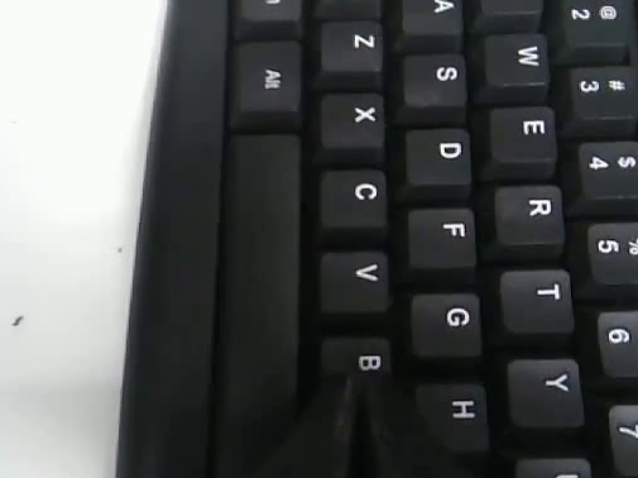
To line the gripper up with the keyboard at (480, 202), it needs to move 27 mm right.
To be level with the keyboard, the gripper must still advance 33 mm.
In the tool frame, the up-or-down offset from the tool line to the keyboard is 41 mm up.
